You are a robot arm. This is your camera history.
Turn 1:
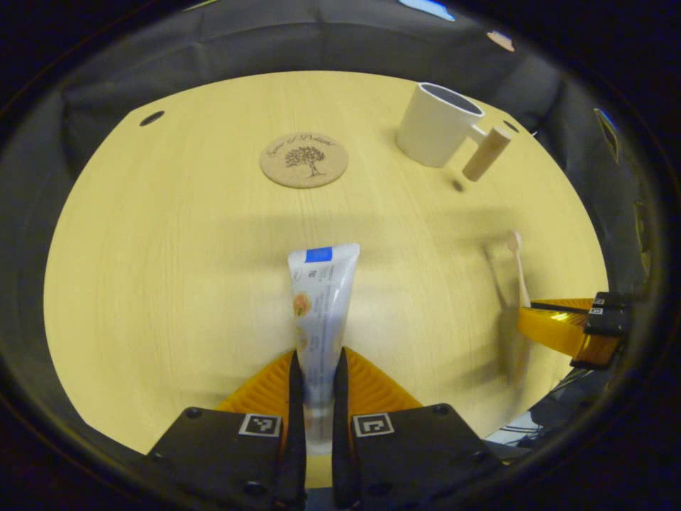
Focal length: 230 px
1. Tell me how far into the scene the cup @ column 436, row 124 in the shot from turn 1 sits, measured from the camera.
approximately 18.7 centimeters
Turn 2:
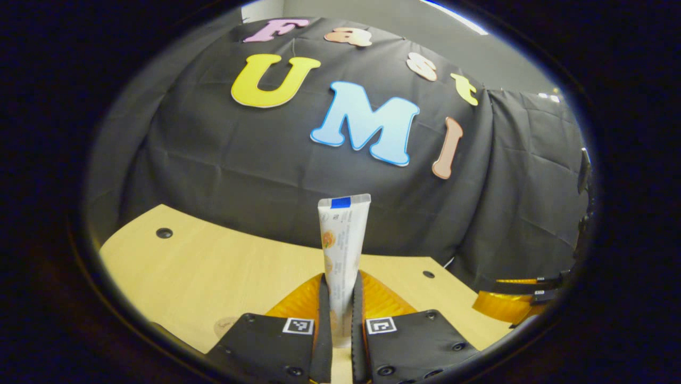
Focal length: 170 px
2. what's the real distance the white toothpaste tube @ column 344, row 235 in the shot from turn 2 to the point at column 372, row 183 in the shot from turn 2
approximately 65.0 centimeters
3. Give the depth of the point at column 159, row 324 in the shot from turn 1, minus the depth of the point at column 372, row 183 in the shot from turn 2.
-58.7 centimeters
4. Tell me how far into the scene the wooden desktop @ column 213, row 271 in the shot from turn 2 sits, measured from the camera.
approximately 29.6 centimeters
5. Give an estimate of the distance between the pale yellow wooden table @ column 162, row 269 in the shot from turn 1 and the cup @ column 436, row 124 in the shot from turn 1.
approximately 32.0 centimeters
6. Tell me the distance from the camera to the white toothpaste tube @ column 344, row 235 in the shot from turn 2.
approximately 10.3 centimeters
